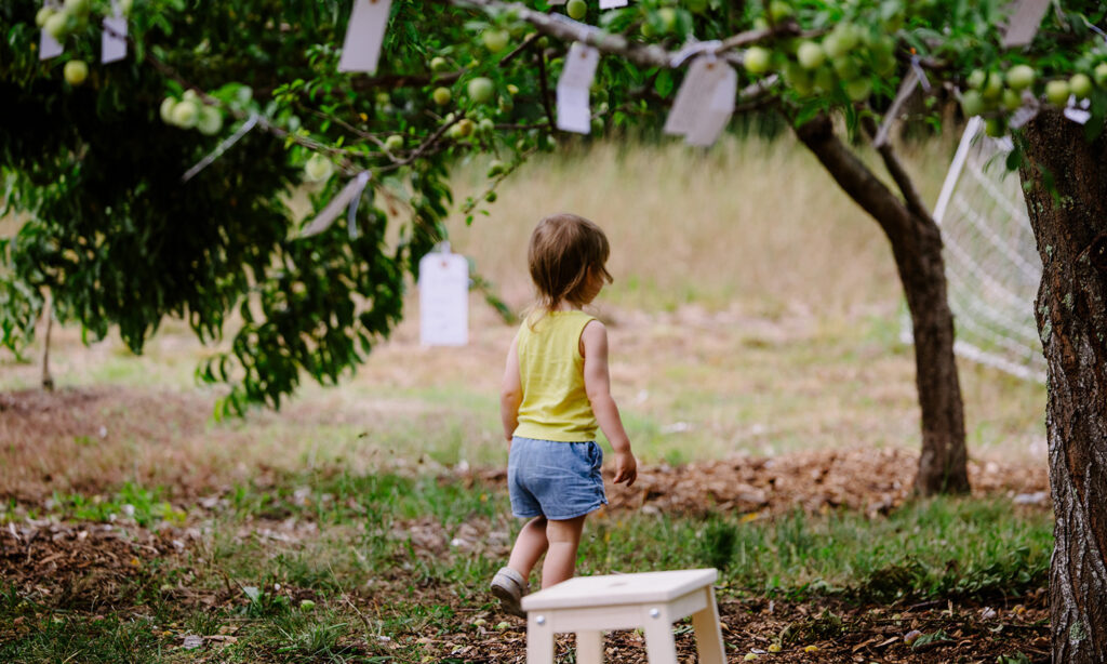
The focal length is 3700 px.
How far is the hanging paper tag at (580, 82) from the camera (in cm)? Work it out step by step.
Endpoints: (581, 43), (570, 132)
Actual size ≈ 17.3 cm
Apparent size = √((581 - 570)² + (132 - 43)²) = 90 px
Depth = focal length · actual size / apparent size = 3700 · 17.3 / 90 = 711.2 cm
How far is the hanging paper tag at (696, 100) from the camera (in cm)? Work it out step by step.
Endpoints: (724, 60), (687, 144)
Actual size ≈ 17.3 cm
Apparent size = √((724 - 687)² + (144 - 60)²) = 92 px
Depth = focal length · actual size / apparent size = 3700 · 17.3 / 92 = 695.8 cm
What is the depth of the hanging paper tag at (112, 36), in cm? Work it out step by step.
Endpoints: (114, 15), (113, 62)
Actual size ≈ 9.1 cm
Apparent size = √((114 - 113)² + (62 - 15)²) = 47 px
Depth = focal length · actual size / apparent size = 3700 · 9.1 / 47 = 716.4 cm
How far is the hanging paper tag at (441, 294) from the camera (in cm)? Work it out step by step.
Endpoints: (444, 242), (444, 346)
Actual size ≈ 23.8 cm
Apparent size = 346 - 242 = 104 px
Depth = focal length · actual size / apparent size = 3700 · 23.8 / 104 = 846.7 cm
